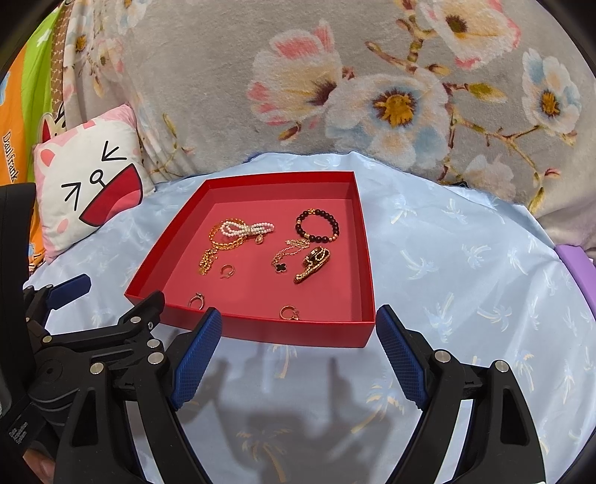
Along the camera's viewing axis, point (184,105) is 0.377 m out.
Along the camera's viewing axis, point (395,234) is 0.287 m out.
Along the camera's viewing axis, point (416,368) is 0.064 m out.
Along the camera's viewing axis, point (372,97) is 0.296 m out.
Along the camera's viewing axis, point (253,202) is 0.368 m out.
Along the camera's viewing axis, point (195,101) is 0.368 m out.
